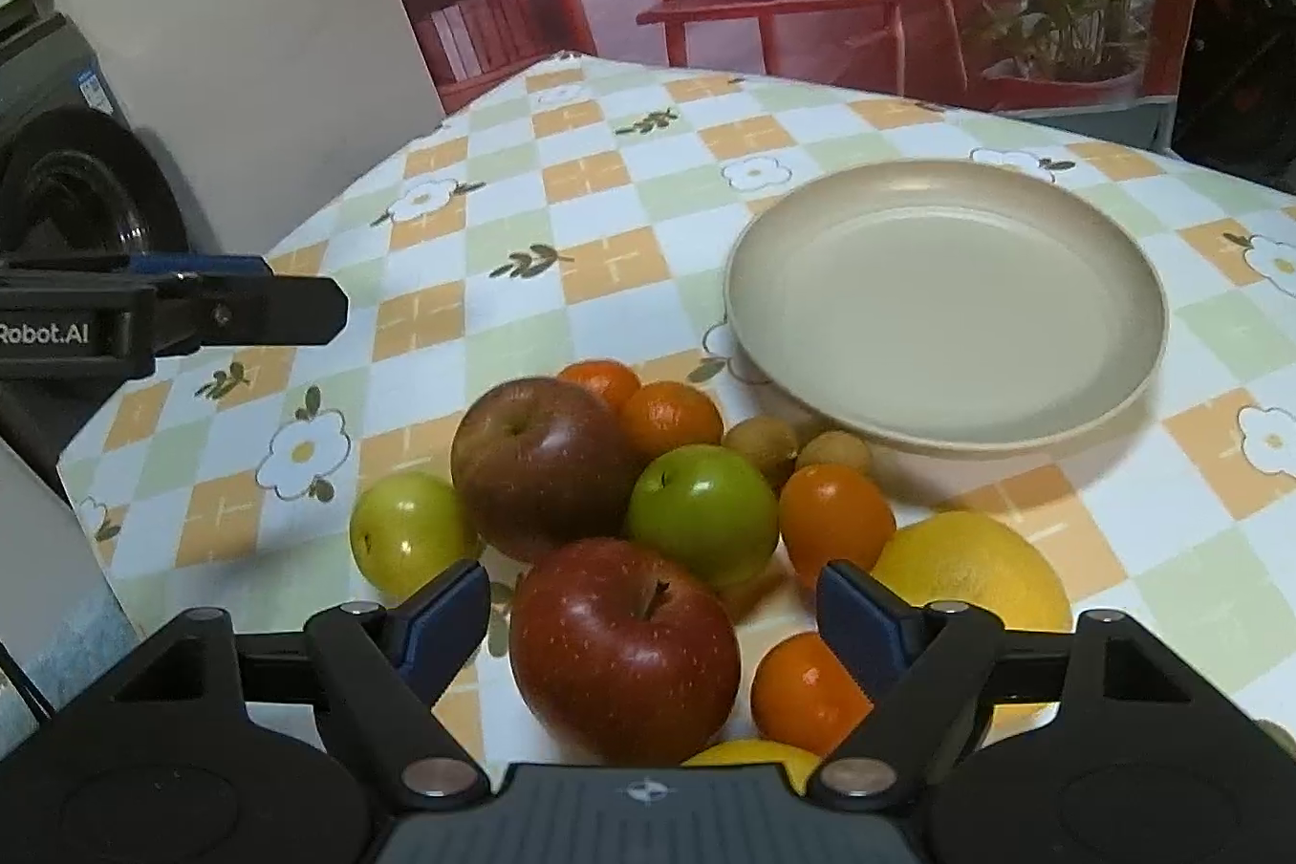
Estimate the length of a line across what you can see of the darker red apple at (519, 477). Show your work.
Actual size ≈ 5.6 cm
Edge pixels: (465, 506), (619, 427)
Apparent size = sqrt((619 - 465)^2 + (506 - 427)^2) = 173 px
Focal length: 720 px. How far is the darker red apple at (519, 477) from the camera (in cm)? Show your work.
Depth = focal length * actual size / apparent size = 720 * 5.6 / 173 = 23.3 cm
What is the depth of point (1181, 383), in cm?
24.1
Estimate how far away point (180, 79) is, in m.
0.983
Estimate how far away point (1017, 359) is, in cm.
26.7
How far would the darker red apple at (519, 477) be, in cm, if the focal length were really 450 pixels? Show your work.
Depth = focal length * actual size / apparent size = 450 * 5.6 / 173 = 14.6 cm
